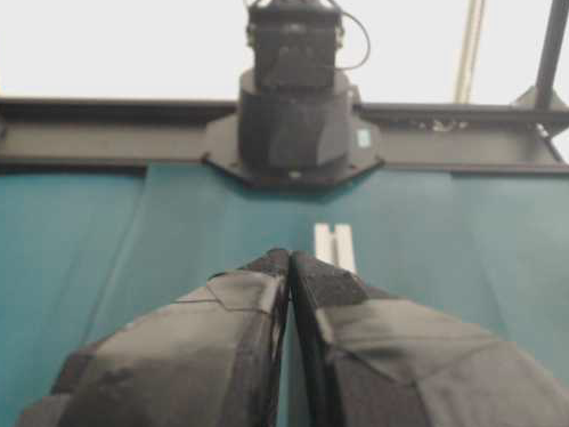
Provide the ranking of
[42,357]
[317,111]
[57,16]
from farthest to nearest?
[57,16]
[317,111]
[42,357]

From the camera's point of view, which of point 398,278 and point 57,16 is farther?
point 57,16

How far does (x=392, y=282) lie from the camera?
2.188 feet

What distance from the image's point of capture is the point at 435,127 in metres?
1.016

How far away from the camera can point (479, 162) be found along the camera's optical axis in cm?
91.1

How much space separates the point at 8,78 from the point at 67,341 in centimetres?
99.4

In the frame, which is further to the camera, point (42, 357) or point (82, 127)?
point (82, 127)

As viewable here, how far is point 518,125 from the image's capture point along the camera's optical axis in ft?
3.372

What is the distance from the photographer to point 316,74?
0.802 metres

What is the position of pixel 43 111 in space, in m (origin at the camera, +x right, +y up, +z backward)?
(-0.331, 0.141, -1.008)

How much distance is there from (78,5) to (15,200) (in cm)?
66.3

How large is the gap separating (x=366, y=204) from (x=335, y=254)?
11.1 cm

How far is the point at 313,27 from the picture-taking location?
0.776 meters

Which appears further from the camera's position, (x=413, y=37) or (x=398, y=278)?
(x=413, y=37)

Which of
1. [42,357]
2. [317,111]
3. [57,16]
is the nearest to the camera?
[42,357]

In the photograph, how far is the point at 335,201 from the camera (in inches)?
31.62

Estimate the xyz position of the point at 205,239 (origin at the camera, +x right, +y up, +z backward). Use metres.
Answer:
(-0.079, -0.026, -0.729)

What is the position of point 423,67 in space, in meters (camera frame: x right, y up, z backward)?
(0.271, 0.284, -1.414)

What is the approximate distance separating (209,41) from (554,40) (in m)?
0.644

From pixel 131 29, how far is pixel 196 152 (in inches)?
22.44

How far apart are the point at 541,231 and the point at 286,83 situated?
319mm

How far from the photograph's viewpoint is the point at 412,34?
138.3 cm

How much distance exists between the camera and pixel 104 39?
138.6cm
